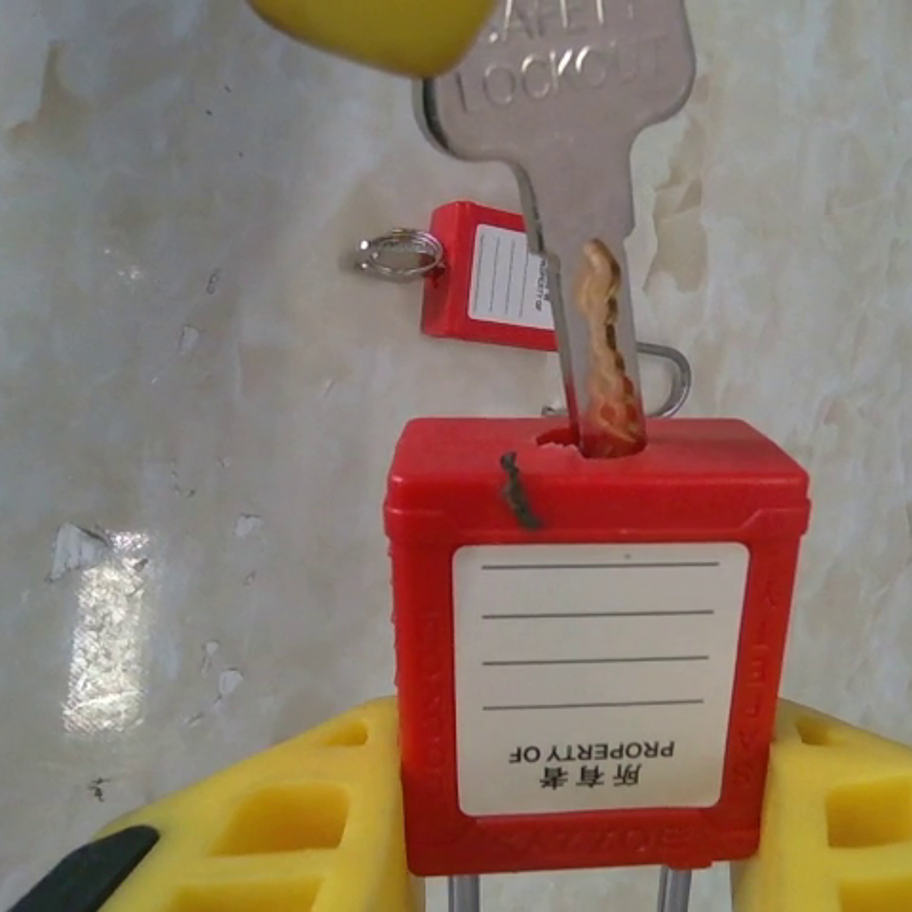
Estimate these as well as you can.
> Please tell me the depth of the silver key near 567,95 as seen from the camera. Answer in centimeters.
6.1 centimeters
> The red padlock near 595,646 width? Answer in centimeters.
3.6 centimeters
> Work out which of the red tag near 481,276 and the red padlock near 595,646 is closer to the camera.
the red padlock
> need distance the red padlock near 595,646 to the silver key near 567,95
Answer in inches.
1.9 inches
